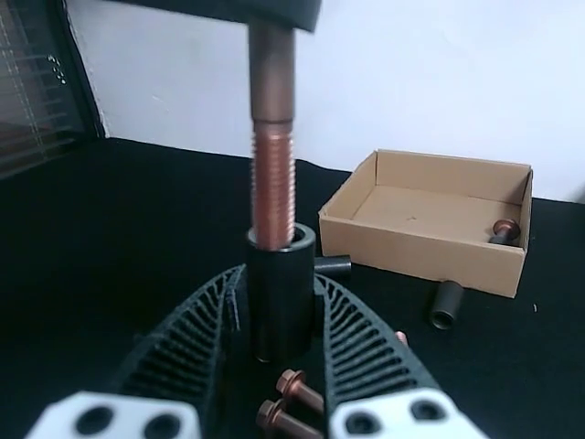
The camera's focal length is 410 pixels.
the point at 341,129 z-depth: 0.375 m
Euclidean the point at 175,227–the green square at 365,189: not visible
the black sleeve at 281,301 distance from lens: 0.109 m
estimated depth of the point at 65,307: 0.260 m
